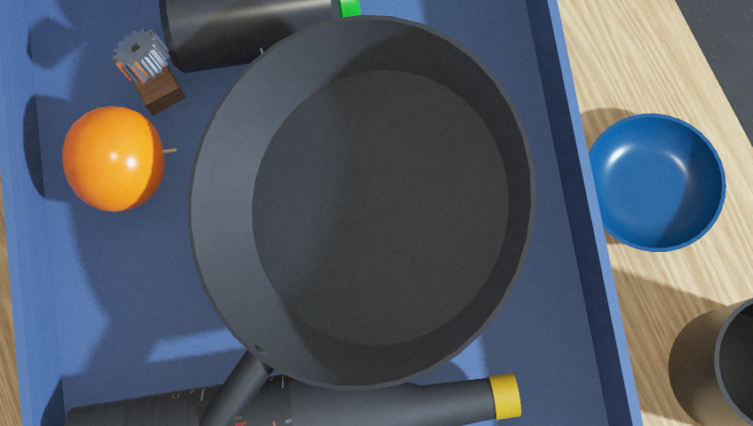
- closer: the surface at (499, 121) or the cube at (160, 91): The surface at (499, 121)
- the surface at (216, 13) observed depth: 72 centimetres
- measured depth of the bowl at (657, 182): 77 centimetres
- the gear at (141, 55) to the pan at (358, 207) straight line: 19 centimetres
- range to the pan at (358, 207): 69 centimetres
